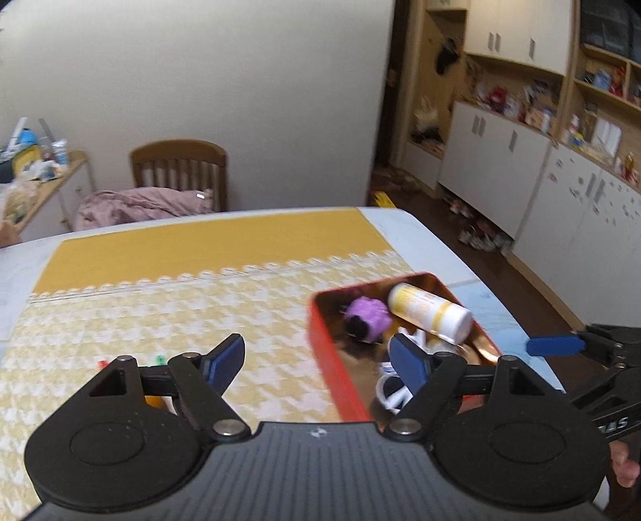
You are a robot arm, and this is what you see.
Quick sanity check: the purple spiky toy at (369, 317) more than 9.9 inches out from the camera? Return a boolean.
true

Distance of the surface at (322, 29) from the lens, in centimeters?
91.5

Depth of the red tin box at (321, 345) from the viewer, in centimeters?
31.0

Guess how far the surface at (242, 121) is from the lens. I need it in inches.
42.0

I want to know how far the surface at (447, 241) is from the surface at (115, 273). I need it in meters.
2.089

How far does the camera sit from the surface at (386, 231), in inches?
23.5

